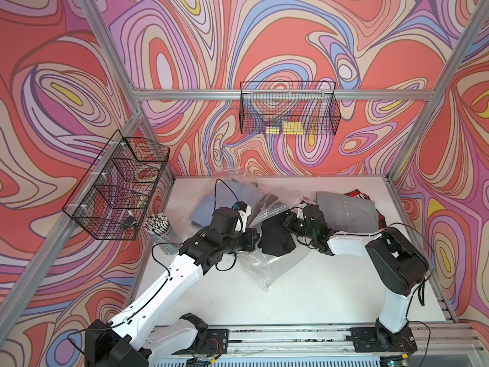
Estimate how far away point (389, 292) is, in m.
0.556
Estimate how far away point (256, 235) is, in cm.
74.9
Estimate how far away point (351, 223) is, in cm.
92.7
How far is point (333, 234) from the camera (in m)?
0.720
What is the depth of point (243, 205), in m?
0.693
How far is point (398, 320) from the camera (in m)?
0.597
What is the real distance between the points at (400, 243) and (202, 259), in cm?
45.3
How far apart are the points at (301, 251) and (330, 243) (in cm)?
16.6
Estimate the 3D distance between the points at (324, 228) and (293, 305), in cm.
30.6
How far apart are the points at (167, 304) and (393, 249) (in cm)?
52.5
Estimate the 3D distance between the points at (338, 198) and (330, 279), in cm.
37.3
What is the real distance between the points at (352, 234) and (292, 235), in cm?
27.1
